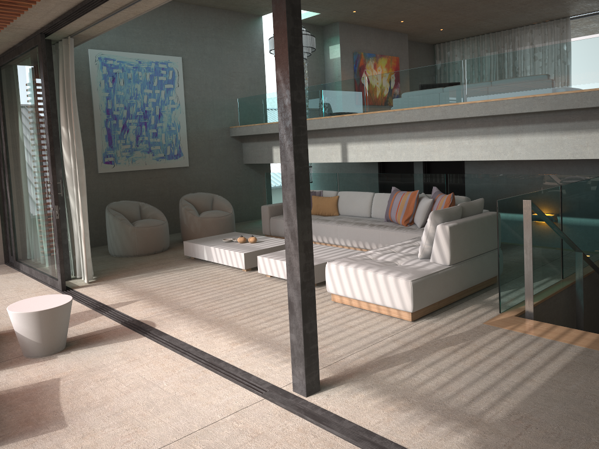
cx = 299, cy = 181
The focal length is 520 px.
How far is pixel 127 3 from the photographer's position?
489cm

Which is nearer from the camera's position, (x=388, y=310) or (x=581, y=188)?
(x=388, y=310)

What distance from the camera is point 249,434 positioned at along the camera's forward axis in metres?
2.81

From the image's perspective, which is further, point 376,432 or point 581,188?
point 581,188

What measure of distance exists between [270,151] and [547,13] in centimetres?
745

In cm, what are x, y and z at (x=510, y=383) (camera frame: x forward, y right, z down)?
(318, 130, 125)

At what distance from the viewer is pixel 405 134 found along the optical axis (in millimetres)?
7701

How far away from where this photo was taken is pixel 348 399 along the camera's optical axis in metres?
3.08

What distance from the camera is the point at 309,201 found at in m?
3.12

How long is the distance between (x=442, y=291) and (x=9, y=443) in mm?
3350

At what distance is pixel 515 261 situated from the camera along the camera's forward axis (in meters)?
4.60

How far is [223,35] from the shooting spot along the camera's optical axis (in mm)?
10320

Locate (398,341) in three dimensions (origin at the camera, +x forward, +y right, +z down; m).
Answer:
(3.94, 0.75, 1.22)

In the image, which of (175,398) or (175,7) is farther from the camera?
(175,7)

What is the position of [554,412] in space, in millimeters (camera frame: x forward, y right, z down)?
(2827, 1393, 1266)

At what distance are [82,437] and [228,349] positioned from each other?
1280 mm

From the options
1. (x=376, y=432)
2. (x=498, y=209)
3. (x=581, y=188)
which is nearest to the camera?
(x=376, y=432)

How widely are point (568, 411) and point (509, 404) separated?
0.97 ft

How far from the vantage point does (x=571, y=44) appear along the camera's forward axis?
230 inches

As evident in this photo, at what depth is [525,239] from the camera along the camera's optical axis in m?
4.33

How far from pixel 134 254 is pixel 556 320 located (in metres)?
5.60

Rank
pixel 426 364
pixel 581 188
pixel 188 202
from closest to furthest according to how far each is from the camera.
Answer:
1. pixel 426 364
2. pixel 581 188
3. pixel 188 202

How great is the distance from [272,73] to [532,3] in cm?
580
